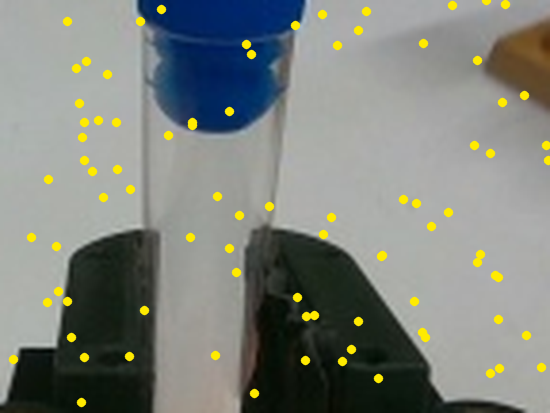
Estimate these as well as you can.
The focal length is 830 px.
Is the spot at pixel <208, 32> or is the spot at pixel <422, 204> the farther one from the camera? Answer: the spot at pixel <422, 204>
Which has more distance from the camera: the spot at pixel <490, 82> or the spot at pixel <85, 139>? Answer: the spot at pixel <490, 82>
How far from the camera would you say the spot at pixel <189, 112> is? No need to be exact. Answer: roughly 69 mm
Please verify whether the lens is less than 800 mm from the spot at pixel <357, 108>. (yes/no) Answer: yes
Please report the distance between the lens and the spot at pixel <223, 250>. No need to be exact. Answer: roughly 77 mm
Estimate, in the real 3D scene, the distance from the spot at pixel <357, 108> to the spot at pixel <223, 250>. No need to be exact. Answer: roughly 257 mm
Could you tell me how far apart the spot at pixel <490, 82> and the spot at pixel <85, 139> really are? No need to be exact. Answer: roughly 169 mm
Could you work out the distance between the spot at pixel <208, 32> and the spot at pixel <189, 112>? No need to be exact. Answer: roughly 7 mm
